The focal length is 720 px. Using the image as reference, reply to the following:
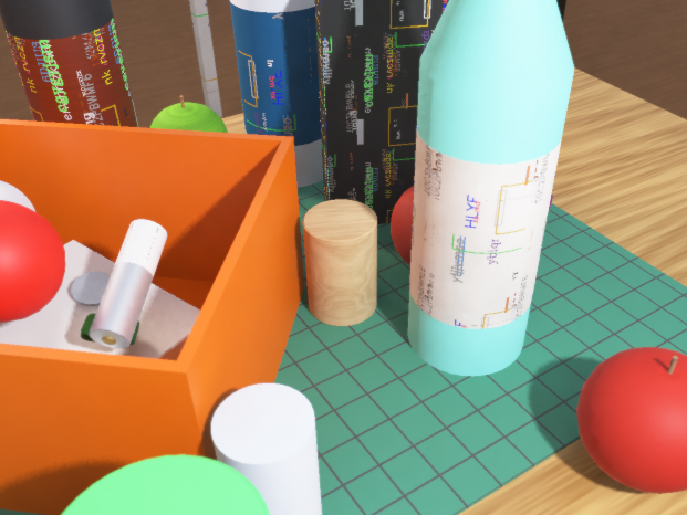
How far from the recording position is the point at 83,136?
1.512 ft

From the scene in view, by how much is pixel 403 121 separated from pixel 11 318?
296mm

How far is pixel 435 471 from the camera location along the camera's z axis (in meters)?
0.388

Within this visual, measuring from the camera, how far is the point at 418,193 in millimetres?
395

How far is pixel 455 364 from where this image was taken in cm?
43.9

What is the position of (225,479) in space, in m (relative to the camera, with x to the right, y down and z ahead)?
(-0.040, 0.076, 0.244)

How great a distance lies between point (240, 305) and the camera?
0.356 meters

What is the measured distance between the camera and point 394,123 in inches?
20.62

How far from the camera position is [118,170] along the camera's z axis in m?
0.473

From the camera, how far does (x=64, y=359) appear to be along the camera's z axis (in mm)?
294

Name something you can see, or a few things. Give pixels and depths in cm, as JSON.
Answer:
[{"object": "cylinder", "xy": [276, 460], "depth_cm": 29.1}, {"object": "box", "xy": [374, 75], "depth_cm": 50.0}, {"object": "battery", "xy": [128, 285], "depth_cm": 37.4}, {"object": "coin", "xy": [90, 287], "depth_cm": 43.3}]

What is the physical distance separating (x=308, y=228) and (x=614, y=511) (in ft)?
0.776

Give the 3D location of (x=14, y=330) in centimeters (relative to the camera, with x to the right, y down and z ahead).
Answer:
(-18.7, 4.2, 41.1)

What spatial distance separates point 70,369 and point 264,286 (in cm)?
12.9

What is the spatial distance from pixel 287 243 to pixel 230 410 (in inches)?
6.15
